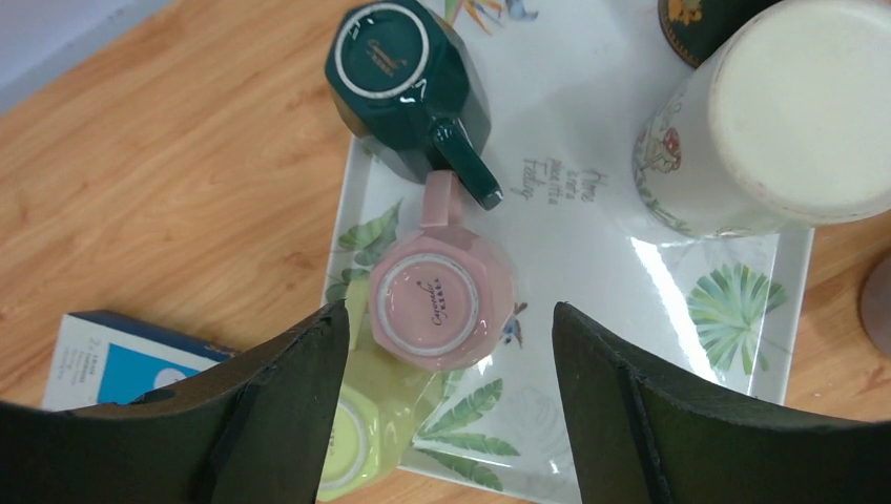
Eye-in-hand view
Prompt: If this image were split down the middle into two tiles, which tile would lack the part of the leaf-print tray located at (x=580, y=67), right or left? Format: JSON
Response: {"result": "left"}

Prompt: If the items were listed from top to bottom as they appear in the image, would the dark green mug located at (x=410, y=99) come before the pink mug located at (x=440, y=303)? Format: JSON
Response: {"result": "yes"}

